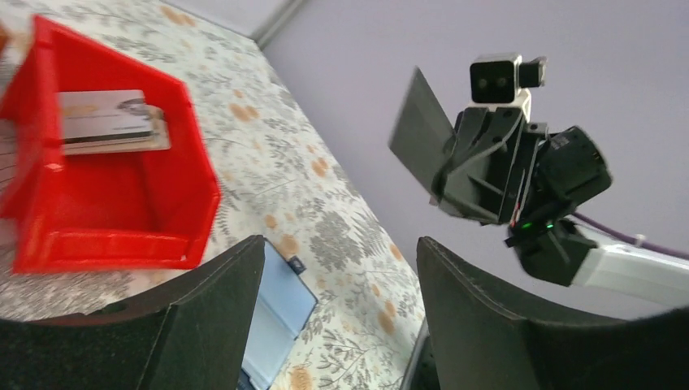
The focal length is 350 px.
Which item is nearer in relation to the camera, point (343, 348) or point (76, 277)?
point (76, 277)

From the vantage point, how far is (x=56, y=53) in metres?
0.263

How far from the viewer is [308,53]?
0.831 meters

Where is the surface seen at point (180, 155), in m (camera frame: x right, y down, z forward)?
(-0.152, -0.040, 0.320)

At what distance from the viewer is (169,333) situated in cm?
6.9

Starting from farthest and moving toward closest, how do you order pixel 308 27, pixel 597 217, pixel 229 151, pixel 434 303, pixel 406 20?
pixel 308 27, pixel 406 20, pixel 597 217, pixel 229 151, pixel 434 303

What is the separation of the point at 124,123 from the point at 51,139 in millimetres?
97

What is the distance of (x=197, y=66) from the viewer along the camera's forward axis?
0.542 metres

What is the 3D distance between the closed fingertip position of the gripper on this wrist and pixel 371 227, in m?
0.569

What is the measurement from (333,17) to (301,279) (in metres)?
0.628

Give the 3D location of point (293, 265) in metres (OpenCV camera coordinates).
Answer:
(-0.063, 0.079, 0.415)

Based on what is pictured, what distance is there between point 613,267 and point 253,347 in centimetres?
38.0

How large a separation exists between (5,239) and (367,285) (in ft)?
1.443

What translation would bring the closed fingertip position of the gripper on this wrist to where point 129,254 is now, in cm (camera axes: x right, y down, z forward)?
(-15.1, 2.1, 9.5)

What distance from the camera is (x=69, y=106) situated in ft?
0.925

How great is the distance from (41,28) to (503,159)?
36.2cm

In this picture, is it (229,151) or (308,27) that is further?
(308,27)

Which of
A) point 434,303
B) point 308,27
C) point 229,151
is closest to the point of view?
point 434,303

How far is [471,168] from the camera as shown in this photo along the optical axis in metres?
0.268

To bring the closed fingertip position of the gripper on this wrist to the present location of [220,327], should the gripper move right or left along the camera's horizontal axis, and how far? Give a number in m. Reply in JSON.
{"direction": "left", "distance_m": 0.033}

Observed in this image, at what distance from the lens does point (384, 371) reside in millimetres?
462

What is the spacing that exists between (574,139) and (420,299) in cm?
44.8

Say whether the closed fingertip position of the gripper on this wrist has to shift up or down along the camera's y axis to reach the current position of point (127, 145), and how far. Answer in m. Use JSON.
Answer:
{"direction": "up", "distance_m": 0.063}

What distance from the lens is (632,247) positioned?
15.01 inches

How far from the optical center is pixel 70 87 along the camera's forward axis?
0.933 feet

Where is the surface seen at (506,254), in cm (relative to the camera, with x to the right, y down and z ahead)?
(34.6, 12.1, 75.1)

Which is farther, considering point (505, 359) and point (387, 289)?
point (387, 289)
